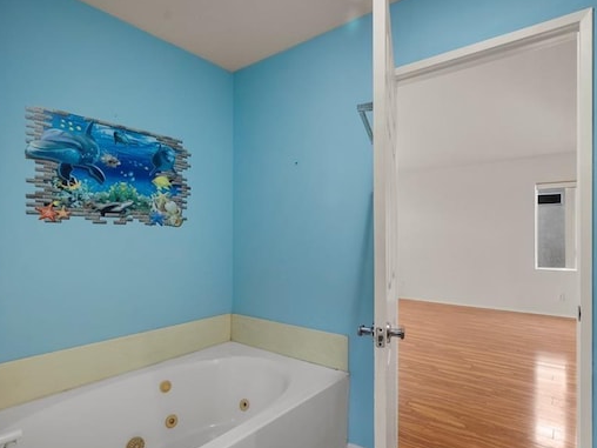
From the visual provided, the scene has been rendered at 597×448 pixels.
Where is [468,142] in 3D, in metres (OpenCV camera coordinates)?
(2.27, -1.08, 4.21)

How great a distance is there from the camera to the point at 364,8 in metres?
1.81

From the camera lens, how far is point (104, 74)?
75.9 inches

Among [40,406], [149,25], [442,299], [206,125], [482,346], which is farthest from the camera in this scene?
[442,299]

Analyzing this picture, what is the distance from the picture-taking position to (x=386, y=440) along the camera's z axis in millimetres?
1077

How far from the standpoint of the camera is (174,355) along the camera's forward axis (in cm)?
218

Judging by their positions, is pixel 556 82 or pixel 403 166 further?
pixel 403 166

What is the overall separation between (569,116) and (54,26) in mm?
4219

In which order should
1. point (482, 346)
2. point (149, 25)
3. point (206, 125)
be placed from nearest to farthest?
point (149, 25) → point (206, 125) → point (482, 346)

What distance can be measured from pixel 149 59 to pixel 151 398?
2.00 metres

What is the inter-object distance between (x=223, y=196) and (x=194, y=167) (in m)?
0.30

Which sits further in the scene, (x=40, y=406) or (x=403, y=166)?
(x=403, y=166)

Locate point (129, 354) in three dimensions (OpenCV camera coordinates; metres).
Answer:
(-0.96, 0.75, 1.98)

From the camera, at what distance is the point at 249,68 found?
2454mm

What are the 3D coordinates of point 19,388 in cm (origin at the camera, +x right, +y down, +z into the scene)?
(-129, 77, 164)

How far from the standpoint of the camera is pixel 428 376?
9.03 ft

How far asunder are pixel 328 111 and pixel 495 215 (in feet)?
14.5

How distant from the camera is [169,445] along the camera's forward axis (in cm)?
189

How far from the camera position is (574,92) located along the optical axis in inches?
102

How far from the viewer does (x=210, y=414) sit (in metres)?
2.07

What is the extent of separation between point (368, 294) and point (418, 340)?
7.81ft

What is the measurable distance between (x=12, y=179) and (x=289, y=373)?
1.70 m

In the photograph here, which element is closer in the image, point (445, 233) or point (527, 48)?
point (527, 48)
